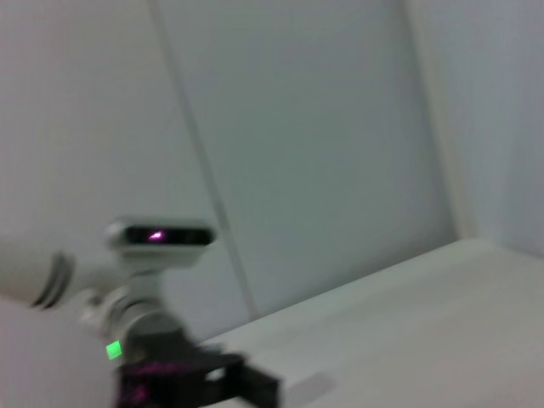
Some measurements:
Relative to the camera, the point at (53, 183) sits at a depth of 71.8cm.
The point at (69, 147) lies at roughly 71.6cm from the camera.
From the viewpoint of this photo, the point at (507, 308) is 63.7cm away.
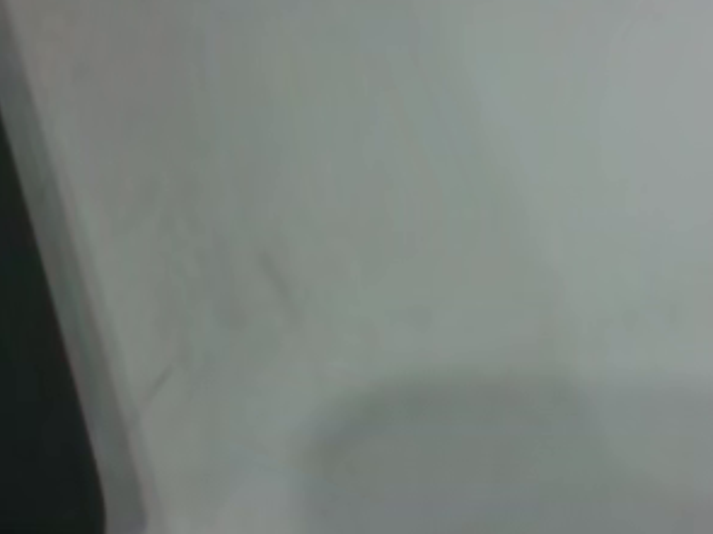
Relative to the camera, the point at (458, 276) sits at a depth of 22.9cm.
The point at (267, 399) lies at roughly 21.4cm from the camera.
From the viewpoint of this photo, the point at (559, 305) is 23.2cm away.
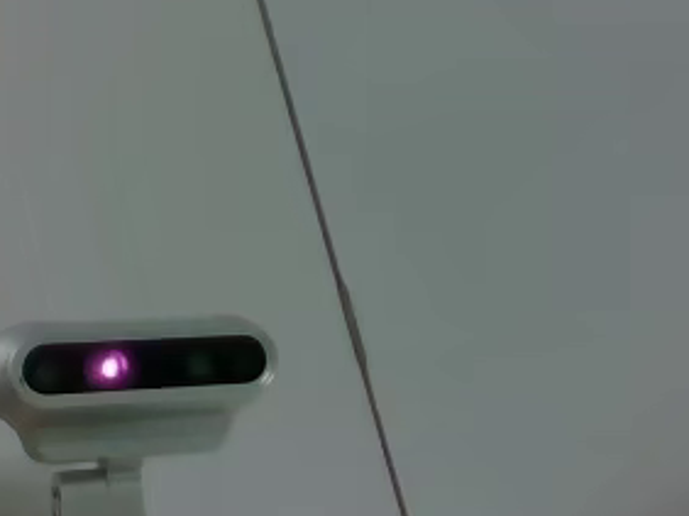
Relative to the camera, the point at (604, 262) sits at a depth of 84.8cm.
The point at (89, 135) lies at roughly 78.8cm from the camera.
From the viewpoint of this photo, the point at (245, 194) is 80.5cm away.
